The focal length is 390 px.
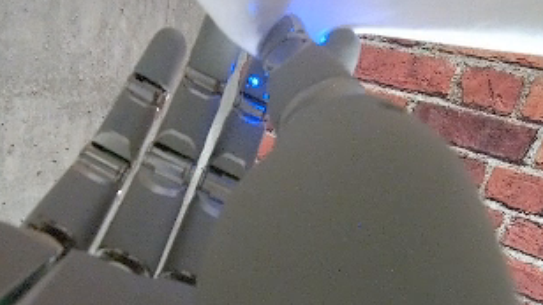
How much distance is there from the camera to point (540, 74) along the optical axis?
2.223 ft

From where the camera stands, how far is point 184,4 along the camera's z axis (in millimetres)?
774

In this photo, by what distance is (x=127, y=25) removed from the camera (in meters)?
0.650

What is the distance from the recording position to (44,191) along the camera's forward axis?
1.870 ft

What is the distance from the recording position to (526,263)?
0.725 m

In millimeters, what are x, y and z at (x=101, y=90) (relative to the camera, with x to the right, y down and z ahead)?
(-285, -95, 629)

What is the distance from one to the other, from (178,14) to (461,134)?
0.549 meters

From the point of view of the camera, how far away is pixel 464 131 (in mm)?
728

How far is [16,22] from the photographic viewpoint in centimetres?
47.5

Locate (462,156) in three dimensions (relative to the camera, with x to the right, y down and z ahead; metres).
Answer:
(0.323, 0.009, 0.735)

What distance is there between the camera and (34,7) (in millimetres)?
493

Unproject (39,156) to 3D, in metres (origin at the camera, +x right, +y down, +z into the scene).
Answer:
(-0.349, 0.004, 0.547)

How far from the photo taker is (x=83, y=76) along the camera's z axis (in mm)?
592

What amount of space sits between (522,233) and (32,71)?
809mm
